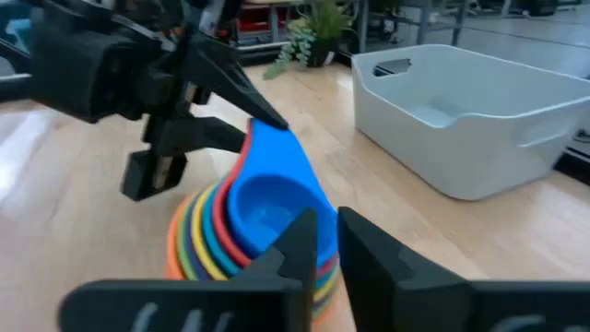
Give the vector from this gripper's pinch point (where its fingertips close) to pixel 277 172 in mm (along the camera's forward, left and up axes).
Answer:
(45, 20, 16)

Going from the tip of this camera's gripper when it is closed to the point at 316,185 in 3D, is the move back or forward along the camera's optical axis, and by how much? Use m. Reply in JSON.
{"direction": "forward", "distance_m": 0.055}

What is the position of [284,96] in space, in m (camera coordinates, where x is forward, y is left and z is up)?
(0.465, 0.018, 0.111)

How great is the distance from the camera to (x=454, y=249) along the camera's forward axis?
0.690ft

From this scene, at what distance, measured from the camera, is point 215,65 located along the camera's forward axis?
0.193 m

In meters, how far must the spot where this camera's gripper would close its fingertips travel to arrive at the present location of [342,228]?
0.015

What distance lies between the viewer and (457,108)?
366mm

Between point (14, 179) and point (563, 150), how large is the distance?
0.519m

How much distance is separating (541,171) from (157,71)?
0.322 metres

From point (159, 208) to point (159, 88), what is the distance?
112 mm

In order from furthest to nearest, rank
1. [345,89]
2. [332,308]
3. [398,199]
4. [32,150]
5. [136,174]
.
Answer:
[345,89]
[32,150]
[398,199]
[136,174]
[332,308]

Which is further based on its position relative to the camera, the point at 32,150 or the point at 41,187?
the point at 32,150

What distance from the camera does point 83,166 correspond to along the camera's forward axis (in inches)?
12.40

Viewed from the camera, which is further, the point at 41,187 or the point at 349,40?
the point at 349,40

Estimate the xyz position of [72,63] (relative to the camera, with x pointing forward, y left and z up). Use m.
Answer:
(0.154, 0.117, 0.055)

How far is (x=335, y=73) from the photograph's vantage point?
0.553 m

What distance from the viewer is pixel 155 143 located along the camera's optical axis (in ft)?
0.699

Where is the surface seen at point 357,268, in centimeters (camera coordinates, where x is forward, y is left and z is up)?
(8.1, -1.7, -2.7)

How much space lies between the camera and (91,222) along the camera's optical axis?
0.244 meters

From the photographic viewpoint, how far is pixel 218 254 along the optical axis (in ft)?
0.380

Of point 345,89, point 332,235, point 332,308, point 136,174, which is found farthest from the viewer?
point 345,89

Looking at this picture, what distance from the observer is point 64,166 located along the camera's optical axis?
0.316m

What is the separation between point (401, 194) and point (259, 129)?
0.473 ft

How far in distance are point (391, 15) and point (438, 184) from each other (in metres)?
3.874

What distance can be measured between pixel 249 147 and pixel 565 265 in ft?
0.723

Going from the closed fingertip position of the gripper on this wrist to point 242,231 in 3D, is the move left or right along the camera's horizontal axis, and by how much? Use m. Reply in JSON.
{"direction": "left", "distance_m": 0.032}
